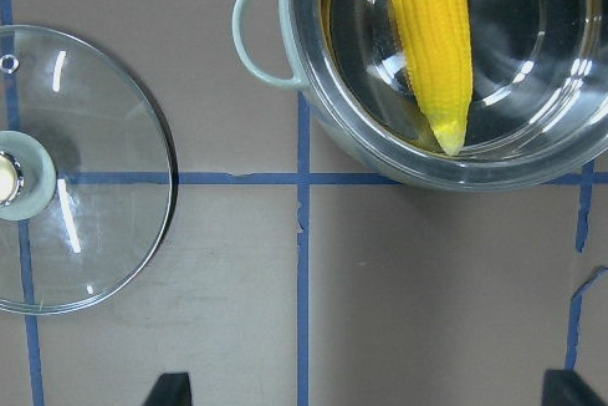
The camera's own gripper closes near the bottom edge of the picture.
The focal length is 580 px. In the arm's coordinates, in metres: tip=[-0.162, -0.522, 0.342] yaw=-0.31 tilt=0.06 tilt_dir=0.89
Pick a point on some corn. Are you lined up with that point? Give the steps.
Corn: at (433, 36)
Going straight down, the gripper lands at: (337, 231)
Error right in the image ≈ 0.061 m
Error up in the image ≈ 0.139 m
Image right, in the arm's axes = (cos(yaw), sin(yaw)) = (cos(-0.31), sin(-0.31)) = (0.952, -0.305)
Image up, in the arm's axes = (-sin(yaw), cos(yaw)) = (0.305, 0.952)
Move = error right * image right + error up * image up = 0.061 * (0.952, -0.305) + 0.139 * (0.305, 0.952) = (0.100, 0.114) m
Goal = tip + move = (-0.162, -0.522) + (0.100, 0.114) = (-0.062, -0.408) m
Length of the move = sqrt(0.100^2 + 0.114^2) = 0.152 m
Lined up (within 0.02 m)? 0.152 >= 0.02, so no
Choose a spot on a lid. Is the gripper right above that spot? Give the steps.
Lid: at (41, 186)
Going straight down, the gripper lands at: (337, 231)
Error right in the image ≈ -0.232 m
Error up in the image ≈ 0.043 m
Image right, in the arm's axes = (cos(yaw), sin(yaw)) = (cos(-0.31), sin(-0.31)) = (0.952, -0.305)
Image up, in the arm's axes = (-sin(yaw), cos(yaw)) = (0.305, 0.952)
Move = error right * image right + error up * image up = -0.232 * (0.952, -0.305) + 0.043 * (0.305, 0.952) = (-0.208, 0.112) m
Goal = tip + move = (-0.162, -0.522) + (-0.208, 0.112) = (-0.370, -0.410) m
Length of the move = sqrt((-0.208)^2 + 0.112^2) = 0.236 m
Lined up (within 0.02 m)? 0.236 >= 0.02, so no
